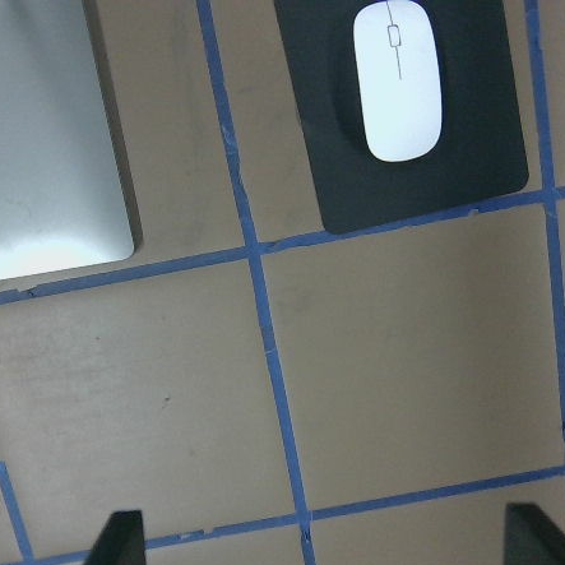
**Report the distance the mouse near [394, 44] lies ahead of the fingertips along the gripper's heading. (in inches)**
Approx. 11.2 inches.

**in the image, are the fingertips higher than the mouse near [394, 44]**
No.

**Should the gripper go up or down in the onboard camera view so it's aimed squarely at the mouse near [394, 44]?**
Up.

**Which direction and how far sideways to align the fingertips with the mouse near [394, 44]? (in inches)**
Right 2.8 inches.

